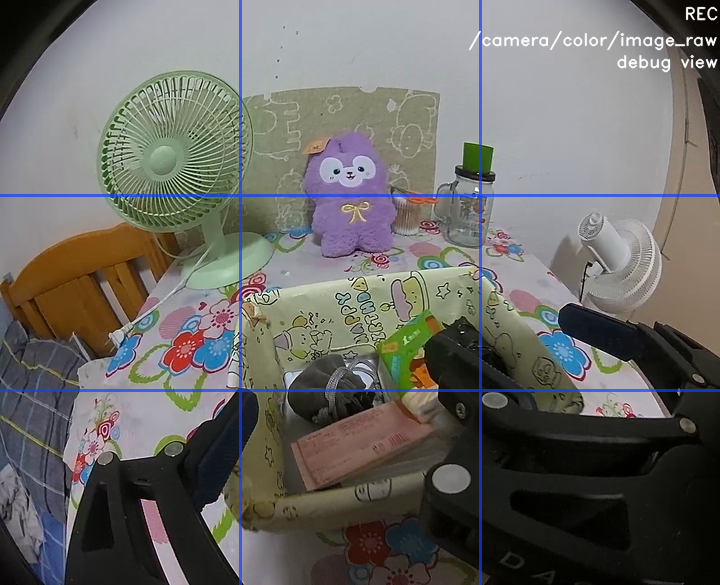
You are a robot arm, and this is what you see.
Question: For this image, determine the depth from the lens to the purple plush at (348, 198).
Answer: 0.40 meters

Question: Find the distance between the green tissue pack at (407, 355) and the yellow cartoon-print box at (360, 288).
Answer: 0.06 meters

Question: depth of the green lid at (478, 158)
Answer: 0.37 meters

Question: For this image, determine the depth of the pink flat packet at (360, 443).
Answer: 0.17 meters

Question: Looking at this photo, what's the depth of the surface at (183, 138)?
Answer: 0.21 meters

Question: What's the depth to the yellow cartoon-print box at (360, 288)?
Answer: 0.21 meters

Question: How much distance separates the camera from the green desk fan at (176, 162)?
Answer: 0.22 meters

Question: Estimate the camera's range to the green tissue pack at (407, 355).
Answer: 0.20 meters

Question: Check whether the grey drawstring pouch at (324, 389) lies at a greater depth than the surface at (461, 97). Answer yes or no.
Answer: no

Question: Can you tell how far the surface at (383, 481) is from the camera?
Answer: 0.10 meters

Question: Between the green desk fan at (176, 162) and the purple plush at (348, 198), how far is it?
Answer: 0.26 meters

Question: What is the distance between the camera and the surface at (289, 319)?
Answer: 0.21 meters

